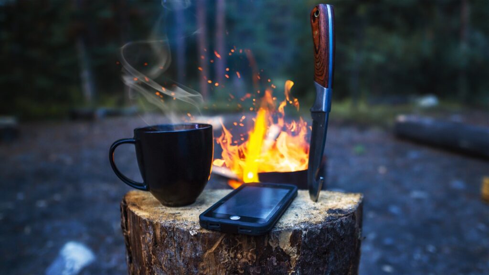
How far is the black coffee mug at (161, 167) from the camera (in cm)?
55.7
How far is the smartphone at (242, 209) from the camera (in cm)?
54.1
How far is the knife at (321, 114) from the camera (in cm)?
56.4
